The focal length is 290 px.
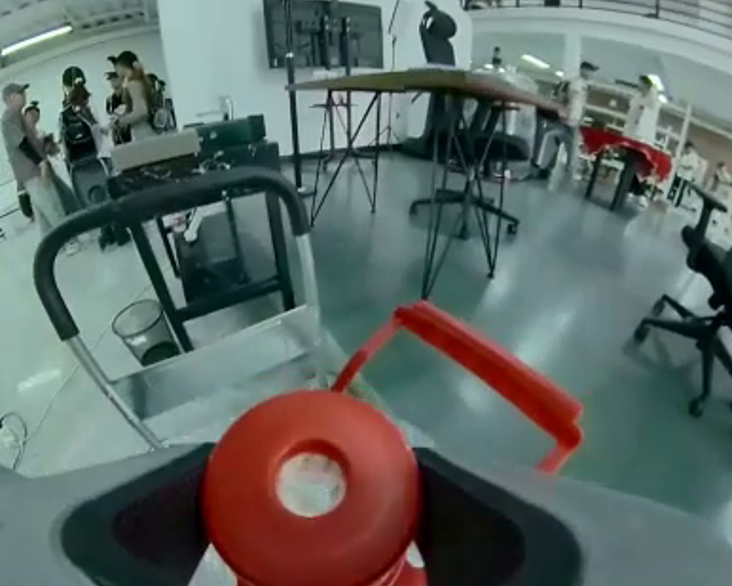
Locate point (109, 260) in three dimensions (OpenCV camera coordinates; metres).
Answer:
(-2.100, -0.300, 1.797)

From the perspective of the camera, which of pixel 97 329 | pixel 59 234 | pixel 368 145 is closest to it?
pixel 59 234

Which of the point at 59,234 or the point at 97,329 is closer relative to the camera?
the point at 59,234

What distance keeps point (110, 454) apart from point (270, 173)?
45.03 inches

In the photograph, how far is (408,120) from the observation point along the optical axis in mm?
3359

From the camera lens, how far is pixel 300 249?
0.574 meters

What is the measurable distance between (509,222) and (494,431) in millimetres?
1567

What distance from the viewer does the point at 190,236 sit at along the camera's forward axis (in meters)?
1.264

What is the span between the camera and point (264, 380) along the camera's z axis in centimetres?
110.0

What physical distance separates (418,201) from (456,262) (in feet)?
1.961

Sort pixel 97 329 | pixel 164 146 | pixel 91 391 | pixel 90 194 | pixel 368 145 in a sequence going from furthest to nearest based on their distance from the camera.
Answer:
pixel 368 145 → pixel 90 194 → pixel 97 329 → pixel 91 391 → pixel 164 146

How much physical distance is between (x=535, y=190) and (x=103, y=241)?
413.2cm

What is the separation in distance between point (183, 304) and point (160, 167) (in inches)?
40.63

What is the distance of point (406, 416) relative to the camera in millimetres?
710

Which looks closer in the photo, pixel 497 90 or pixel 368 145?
pixel 497 90

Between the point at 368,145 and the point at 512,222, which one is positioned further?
the point at 368,145

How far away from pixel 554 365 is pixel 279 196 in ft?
3.181

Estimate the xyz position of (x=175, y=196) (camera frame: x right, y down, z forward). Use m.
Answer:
(-0.312, -0.168, 0.402)

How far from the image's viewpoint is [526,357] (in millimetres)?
905

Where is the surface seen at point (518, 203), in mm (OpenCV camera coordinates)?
(1258, -726, 2231)

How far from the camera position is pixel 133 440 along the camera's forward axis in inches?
30.70

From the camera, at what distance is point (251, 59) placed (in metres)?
2.137

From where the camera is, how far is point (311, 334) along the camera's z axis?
0.684 metres
